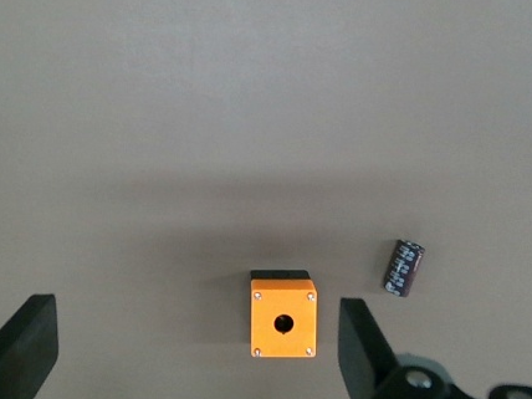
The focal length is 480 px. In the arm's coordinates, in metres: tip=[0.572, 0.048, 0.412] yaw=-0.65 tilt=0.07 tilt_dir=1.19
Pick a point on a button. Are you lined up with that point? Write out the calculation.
Button: at (281, 318)
Spot straight below the gripper: (229, 167)
Error right in the image ≈ 0.059 m
Error up in the image ≈ -0.169 m
Image right, in the arm's axes = (cos(yaw), sin(yaw)) = (cos(-0.65), sin(-0.65)) = (0.796, -0.605)
Image up, in the arm's axes = (-sin(yaw), cos(yaw)) = (0.605, 0.796)
Move = error right · image right + error up · image up = 0.059 · (0.796, -0.605) + (-0.169) · (0.605, 0.796) = (-0.055, -0.170) m
New position = tip + move = (0.572, 0.048) + (-0.055, -0.170) = (0.517, -0.122) m
Distance to move = √((-0.055)² + (-0.170)²) = 0.179 m
Lined up (within 0.02 m)? 0.179 ≥ 0.02, so no
